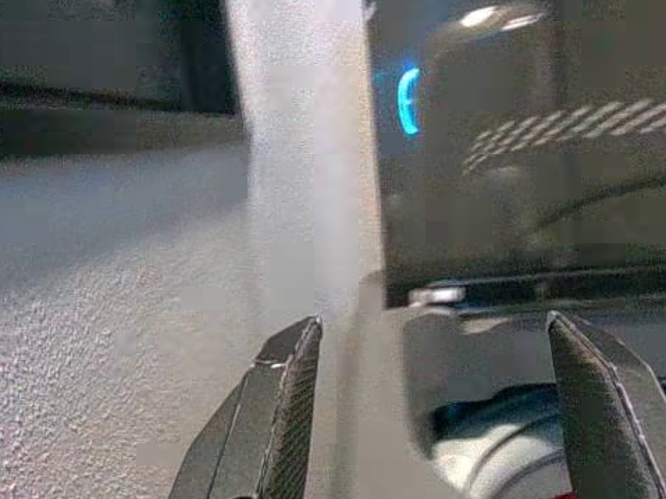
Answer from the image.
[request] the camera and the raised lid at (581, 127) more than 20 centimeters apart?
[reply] yes
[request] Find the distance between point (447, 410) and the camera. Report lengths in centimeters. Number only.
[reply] 50.4
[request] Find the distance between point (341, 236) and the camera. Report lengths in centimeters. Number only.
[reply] 69.9
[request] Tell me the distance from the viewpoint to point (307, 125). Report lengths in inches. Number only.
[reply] 26.3
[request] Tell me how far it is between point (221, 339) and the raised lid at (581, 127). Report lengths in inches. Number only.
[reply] 15.2
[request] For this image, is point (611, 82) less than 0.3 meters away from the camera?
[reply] no
